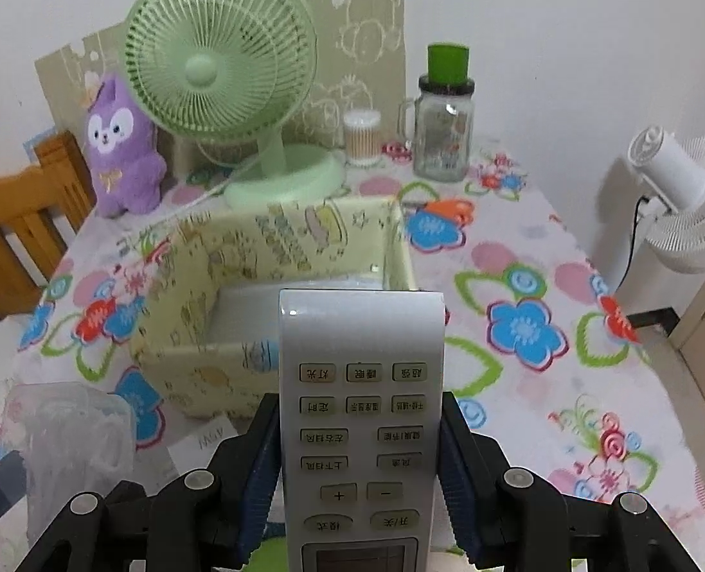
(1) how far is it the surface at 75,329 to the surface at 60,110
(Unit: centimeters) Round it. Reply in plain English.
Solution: The direct distance between the surface at 75,329 and the surface at 60,110 works out to 41 centimeters.
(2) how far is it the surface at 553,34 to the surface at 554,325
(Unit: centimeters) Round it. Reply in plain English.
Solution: The direct distance between the surface at 553,34 and the surface at 554,325 works out to 50 centimeters.
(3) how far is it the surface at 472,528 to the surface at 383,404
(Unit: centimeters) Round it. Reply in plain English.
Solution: The direct distance between the surface at 472,528 and the surface at 383,404 works out to 4 centimeters.
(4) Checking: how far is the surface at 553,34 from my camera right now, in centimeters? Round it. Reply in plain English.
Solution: Measured from the camera, the surface at 553,34 is 50 centimeters away.
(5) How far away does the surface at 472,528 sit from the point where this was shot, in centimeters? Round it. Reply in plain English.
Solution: The range from the camera to the surface at 472,528 is 7 centimeters.
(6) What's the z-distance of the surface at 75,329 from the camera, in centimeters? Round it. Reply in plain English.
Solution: The depth of the surface at 75,329 is 39 centimeters.
